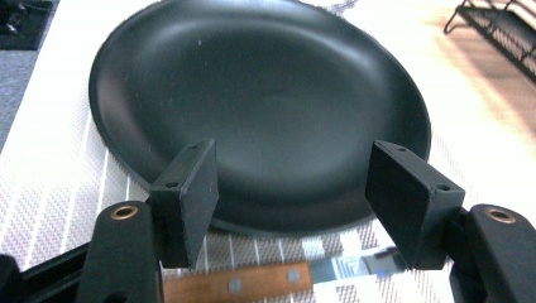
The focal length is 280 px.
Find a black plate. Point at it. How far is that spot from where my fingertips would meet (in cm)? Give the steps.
Where the fingertips would meet: pixel (291, 169), depth ≈ 11.4 cm
Black plate: pixel (253, 73), depth ≈ 20.7 cm
Forward = object depth - fingertip depth = 20.7 - 11.4 = 9.3 cm
Right of the fingertips ≈ -2.1 cm
Down from the fingertips ≈ -6.6 cm
Straight-line distance = √(forward² + right² + down²) = √(9.3² + (-2.1)² + (-6.6)²) = 11.6 cm
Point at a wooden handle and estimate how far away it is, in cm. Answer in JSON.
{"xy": [252, 283], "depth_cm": 12.2}
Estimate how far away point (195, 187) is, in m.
0.078
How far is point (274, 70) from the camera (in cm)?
21.4
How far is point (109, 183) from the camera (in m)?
0.146
